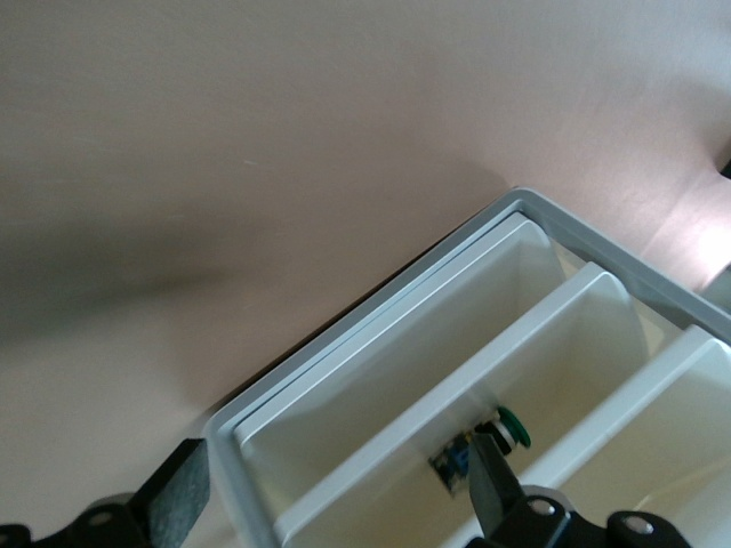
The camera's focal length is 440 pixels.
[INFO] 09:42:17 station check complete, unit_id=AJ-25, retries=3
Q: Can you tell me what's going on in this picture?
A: A robot gripper's dark fingers reach over a pale tray with several compartments, one of which holds a small item with a green end, on a smooth brownish surface.
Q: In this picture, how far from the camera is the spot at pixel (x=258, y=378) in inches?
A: 12.2 inches
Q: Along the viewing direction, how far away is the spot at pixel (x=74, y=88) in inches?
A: 5.7 inches
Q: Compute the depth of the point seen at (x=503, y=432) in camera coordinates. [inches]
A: 14.1 inches
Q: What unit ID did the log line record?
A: The log line recorded the unit ID AJ-25.
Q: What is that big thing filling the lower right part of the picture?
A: A white and grey divided tray
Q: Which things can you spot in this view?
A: I can see a divided tray, a small object with a green end, two black gripper fingers and a smooth brownish surface.
